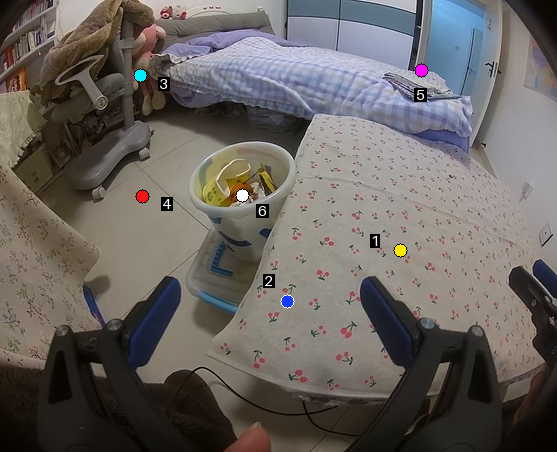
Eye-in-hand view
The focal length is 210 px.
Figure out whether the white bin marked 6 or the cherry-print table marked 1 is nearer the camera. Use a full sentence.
Of the cherry-print table marked 1 and the white bin marked 6, the lower depth value goes to the cherry-print table.
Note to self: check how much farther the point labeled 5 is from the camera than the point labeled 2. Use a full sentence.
The depth gap between the point labeled 2 and the farther point labeled 5 is 128.6 cm.
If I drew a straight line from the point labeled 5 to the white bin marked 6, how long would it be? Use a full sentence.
The 3D distance between the point labeled 5 and the white bin marked 6 comes to 264.1 cm.
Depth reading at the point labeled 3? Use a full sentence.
The camera sees the point labeled 3 at a depth of 101.9 cm.
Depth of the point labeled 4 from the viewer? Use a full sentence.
From the look of it, the point labeled 4 is 76.4 cm from the camera.
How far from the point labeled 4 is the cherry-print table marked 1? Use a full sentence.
Between the cherry-print table marked 1 and the point labeled 4, the distance is 88.0 cm.
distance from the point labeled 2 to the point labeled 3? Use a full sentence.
The estimated distance from the point labeled 3 to the point labeled 2 is 162.1 cm.
